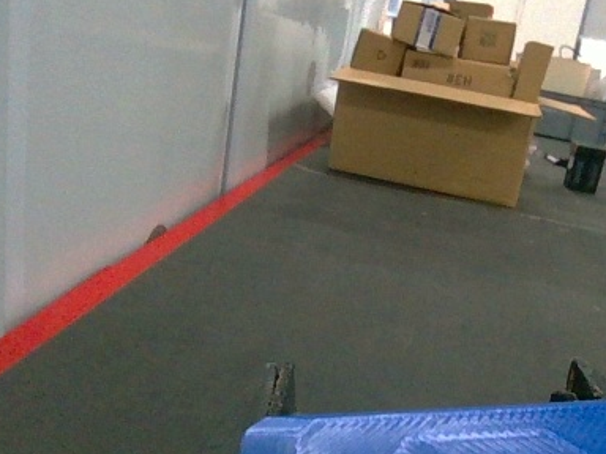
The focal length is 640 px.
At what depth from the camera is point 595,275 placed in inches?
42.38

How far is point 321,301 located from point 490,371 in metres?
0.234

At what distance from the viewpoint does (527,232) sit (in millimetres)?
1281

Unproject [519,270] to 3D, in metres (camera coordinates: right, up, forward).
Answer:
(0.368, -0.074, 1.049)

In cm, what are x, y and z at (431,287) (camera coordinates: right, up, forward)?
(18.9, -8.9, 91.8)

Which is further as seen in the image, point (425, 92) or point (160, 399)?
point (425, 92)

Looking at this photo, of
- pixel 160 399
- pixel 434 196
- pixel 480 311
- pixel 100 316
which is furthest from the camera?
pixel 434 196

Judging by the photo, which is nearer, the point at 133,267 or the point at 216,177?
the point at 133,267

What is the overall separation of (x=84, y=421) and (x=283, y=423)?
1.688 ft

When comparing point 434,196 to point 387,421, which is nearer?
point 387,421

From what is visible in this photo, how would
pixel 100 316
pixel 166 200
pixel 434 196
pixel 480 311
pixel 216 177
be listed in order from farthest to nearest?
pixel 434 196 → pixel 216 177 → pixel 166 200 → pixel 480 311 → pixel 100 316

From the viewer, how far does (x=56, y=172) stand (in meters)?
0.712

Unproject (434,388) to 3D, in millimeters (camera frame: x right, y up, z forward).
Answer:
(137, -168, 651)

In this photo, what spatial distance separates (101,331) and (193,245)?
0.969 ft

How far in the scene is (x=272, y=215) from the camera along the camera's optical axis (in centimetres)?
115.3

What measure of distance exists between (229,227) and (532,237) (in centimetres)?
61.2

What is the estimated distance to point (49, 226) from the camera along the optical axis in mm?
722

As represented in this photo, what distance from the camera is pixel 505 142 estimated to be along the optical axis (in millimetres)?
1428

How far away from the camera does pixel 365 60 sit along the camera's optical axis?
1.510 metres

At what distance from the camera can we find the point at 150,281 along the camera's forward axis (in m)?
0.816

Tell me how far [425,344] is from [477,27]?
95.9 cm

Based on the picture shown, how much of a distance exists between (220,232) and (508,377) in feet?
1.704

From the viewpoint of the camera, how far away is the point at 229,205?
1.185m
